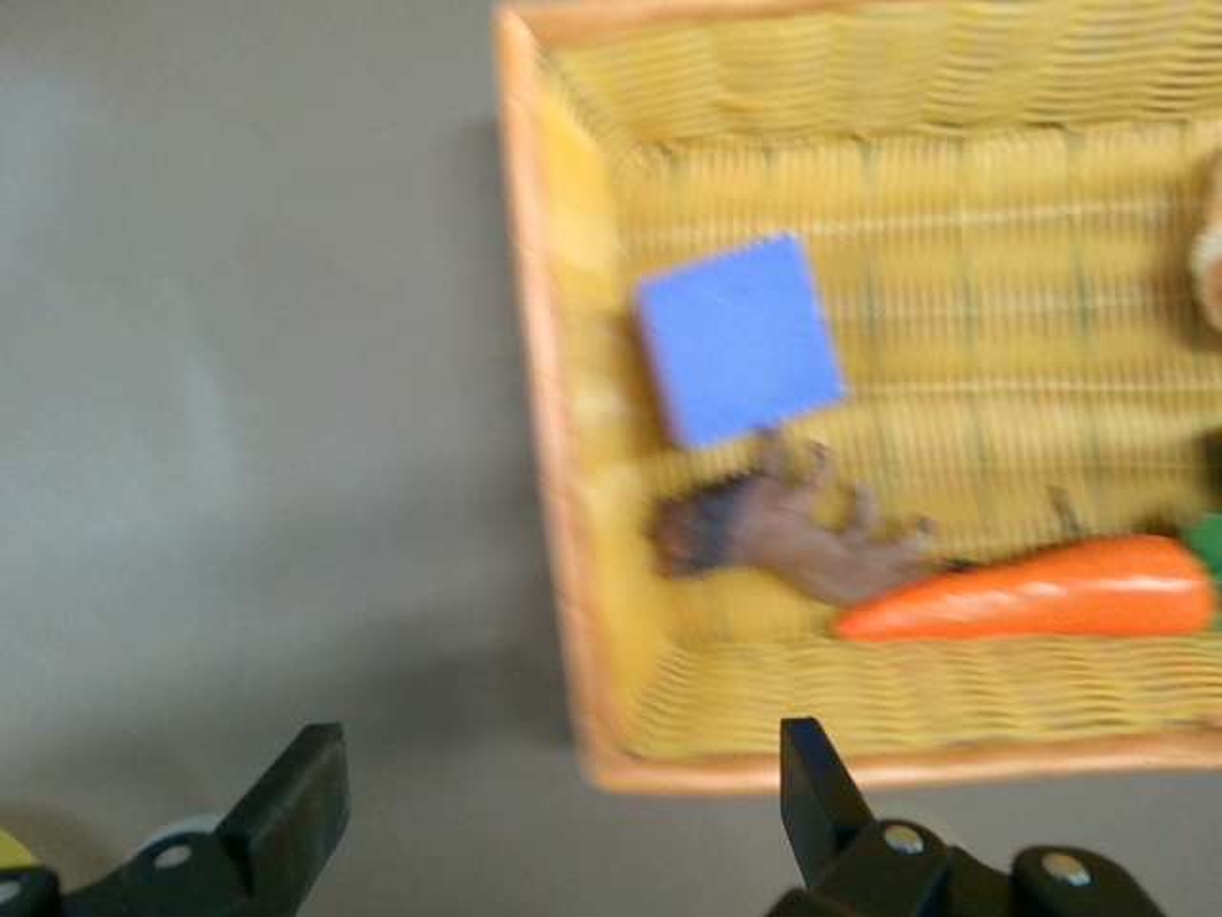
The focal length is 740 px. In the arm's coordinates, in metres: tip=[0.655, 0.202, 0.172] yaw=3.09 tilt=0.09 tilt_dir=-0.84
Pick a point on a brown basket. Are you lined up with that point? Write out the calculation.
Brown basket: pixel (982, 167)
Spot straight below the gripper: (600, 615)
Offset right in the picture: about 0.161 m
Offset up in the picture: about 0.176 m
Picture right, in the arm's axes = (cos(yaw), sin(yaw)) = (cos(3.09), sin(3.09)) = (-0.999, 0.052)
Picture up, in the arm's axes = (-sin(yaw), cos(yaw)) = (-0.052, -0.999)
Move = offset right * picture right + offset up * picture up = 0.161 * (-0.999, 0.052) + 0.176 * (-0.052, -0.999) = (-0.170, -0.167) m
Goal = tip + move = (0.655, 0.202) + (-0.170, -0.167) = (0.485, 0.035) m
Distance to move = sqrt((-0.170)^2 + (-0.167)^2) = 0.238 m
Lined up (within 0.02 m)? 0.238 >= 0.02, so no
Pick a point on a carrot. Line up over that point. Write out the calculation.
Carrot: pixel (1135, 583)
Spot straight below the gripper: (600, 615)
Offset right in the picture: about 0.209 m
Offset up in the picture: about 0.002 m
Picture right, in the arm's axes = (cos(yaw), sin(yaw)) = (cos(3.09), sin(3.09)) = (-0.999, 0.052)
Picture up, in the arm's axes = (-sin(yaw), cos(yaw)) = (-0.052, -0.999)
Move = offset right * picture right + offset up * picture up = 0.209 * (-0.999, 0.052) + 0.002 * (-0.052, -0.999) = (-0.209, 0.009) m
Goal = tip + move = (0.655, 0.202) + (-0.209, 0.009) = (0.446, 0.211) m
Distance to move = sqrt((-0.209)^2 + 0.009^2) = 0.209 m
Already lined up (within 0.02 m)? 0.209 >= 0.02, so no
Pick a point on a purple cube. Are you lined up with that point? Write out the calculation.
Purple cube: pixel (736, 339)
Spot straight below the gripper: (600, 615)
Offset right in the picture: about 0.048 m
Offset up in the picture: about 0.097 m
Picture right, in the arm's axes = (cos(yaw), sin(yaw)) = (cos(3.09), sin(3.09)) = (-0.999, 0.052)
Picture up, in the arm's axes = (-sin(yaw), cos(yaw)) = (-0.052, -0.999)
Move = offset right * picture right + offset up * picture up = 0.048 * (-0.999, 0.052) + 0.097 * (-0.052, -0.999) = (-0.053, -0.094) m
Goal = tip + move = (0.655, 0.202) + (-0.053, -0.094) = (0.602, 0.108) m
Distance to move = sqrt((-0.053)^2 + (-0.094)^2) = 0.108 m
Lined up (within 0.02 m)? 0.108 >= 0.02, so no
